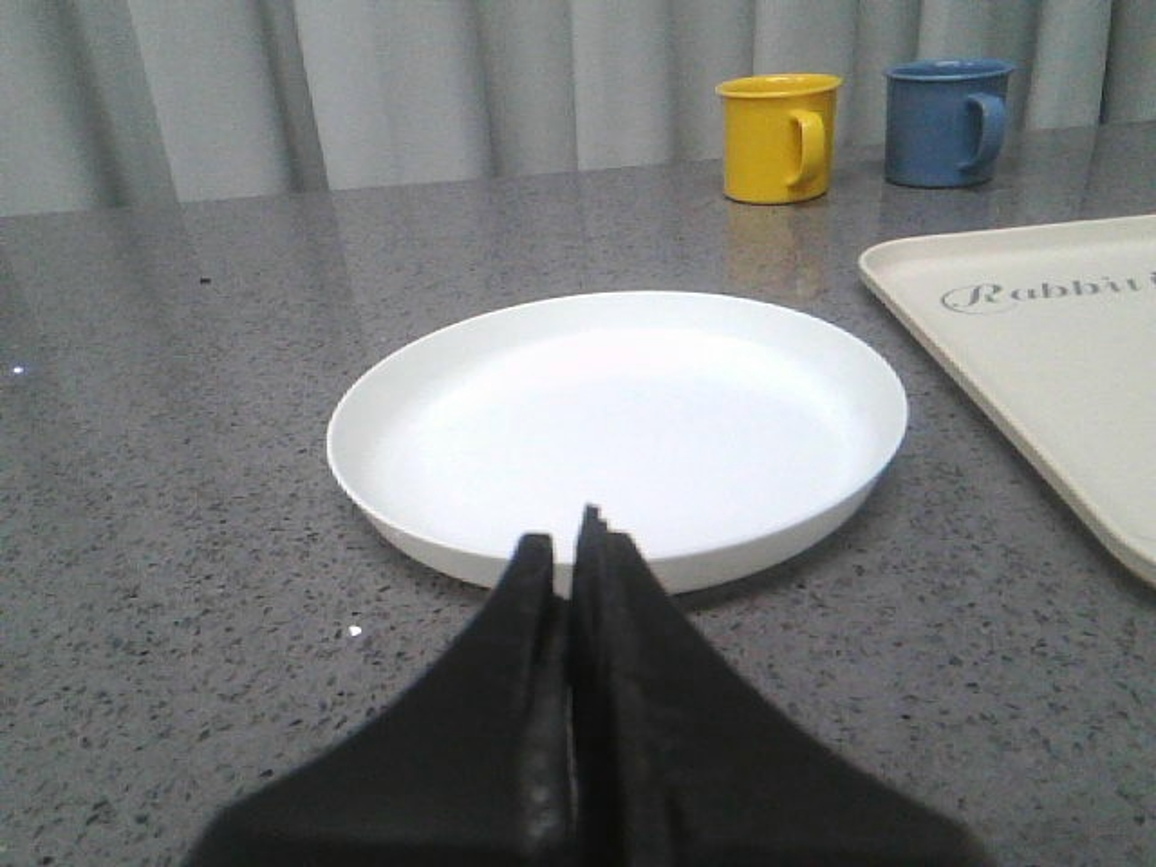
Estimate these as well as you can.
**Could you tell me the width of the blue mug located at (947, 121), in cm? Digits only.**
7.3

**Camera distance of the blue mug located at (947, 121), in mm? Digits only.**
539

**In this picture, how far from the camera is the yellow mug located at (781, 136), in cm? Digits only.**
53.6

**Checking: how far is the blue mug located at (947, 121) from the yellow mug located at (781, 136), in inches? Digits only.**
4.0

